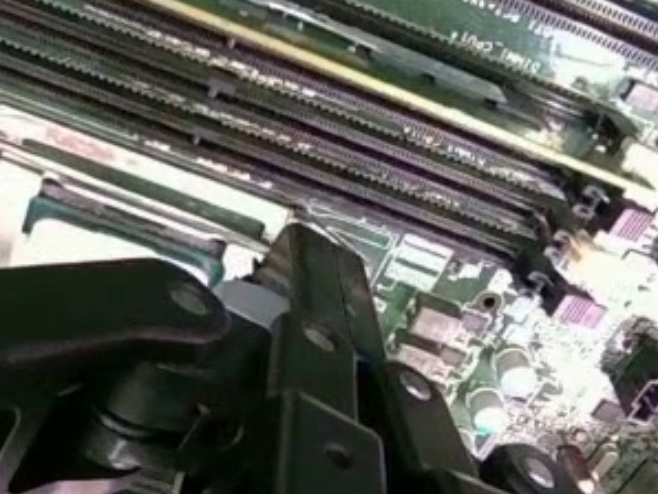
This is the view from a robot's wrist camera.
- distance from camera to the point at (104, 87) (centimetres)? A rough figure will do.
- Around 17 centimetres.
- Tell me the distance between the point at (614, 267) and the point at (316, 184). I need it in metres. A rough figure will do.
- My estimate is 0.06 metres.
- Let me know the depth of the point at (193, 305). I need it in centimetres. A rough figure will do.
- Approximately 11 centimetres.
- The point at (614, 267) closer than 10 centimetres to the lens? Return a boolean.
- false
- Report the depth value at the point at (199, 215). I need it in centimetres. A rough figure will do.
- 18 centimetres.
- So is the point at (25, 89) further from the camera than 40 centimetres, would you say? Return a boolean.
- false
